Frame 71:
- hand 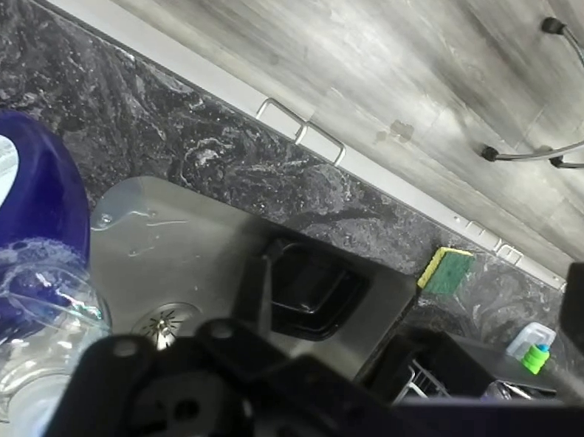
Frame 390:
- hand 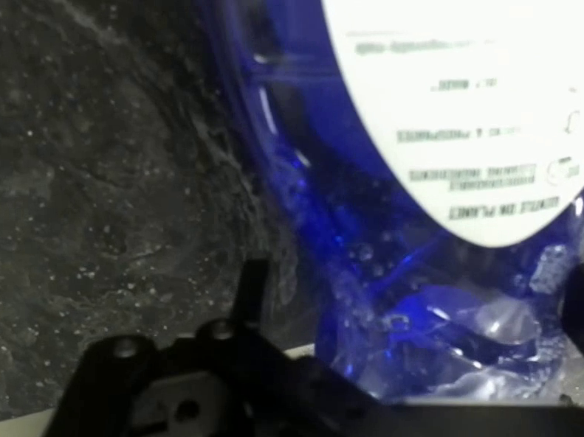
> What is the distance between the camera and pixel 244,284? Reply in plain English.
Pixel 244,284 sits 0.139 m from the camera.
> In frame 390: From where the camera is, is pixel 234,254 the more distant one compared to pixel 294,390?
Yes.
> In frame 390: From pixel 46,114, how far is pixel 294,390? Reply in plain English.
Measured in 3D, the distance from pixel 46,114 to pixel 294,390 is 0.117 m.
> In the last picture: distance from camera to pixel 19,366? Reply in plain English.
The distance between the lens and pixel 19,366 is 0.208 m.
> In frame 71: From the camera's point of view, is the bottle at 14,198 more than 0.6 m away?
No.
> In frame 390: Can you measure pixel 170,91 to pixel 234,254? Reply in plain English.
Straight-line distance, pixel 170,91 to pixel 234,254: 0.060 m.
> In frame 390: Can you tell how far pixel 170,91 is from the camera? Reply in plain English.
From the lens, pixel 170,91 is about 0.161 m away.
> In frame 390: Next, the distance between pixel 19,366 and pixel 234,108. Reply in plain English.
The vector from pixel 19,366 to pixel 234,108 has a length of 0.129 m.
